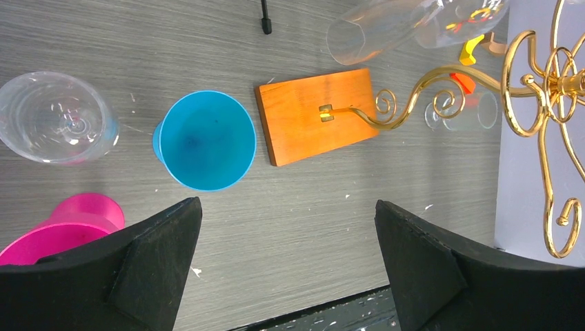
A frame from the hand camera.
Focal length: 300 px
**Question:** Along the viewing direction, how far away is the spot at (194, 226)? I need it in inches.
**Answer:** The spot at (194, 226) sits about 5.5 inches away.

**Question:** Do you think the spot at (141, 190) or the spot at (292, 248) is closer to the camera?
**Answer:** The spot at (141, 190) is closer to the camera.

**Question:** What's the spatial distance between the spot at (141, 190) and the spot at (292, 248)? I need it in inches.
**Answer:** Best guess: 9.6 inches.

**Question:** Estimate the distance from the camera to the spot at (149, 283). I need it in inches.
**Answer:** Estimated at 3.8 inches.

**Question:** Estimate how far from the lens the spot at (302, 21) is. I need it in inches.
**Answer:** It's roughly 18.5 inches from the lens.

